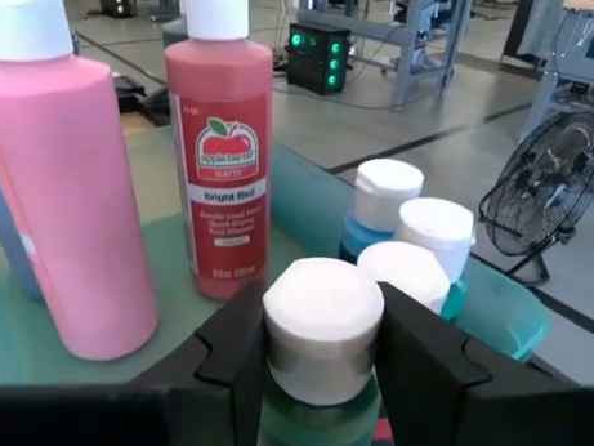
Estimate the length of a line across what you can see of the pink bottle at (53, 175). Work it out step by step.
Actual size: about 4.6 cm
Opposite edges: (5, 195), (124, 148)
Size in the image = sqrt((124 - 5)^2 + (195 - 148)^2) = 128 px
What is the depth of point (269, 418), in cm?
9.4
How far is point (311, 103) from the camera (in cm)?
317.5
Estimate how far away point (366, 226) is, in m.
0.17
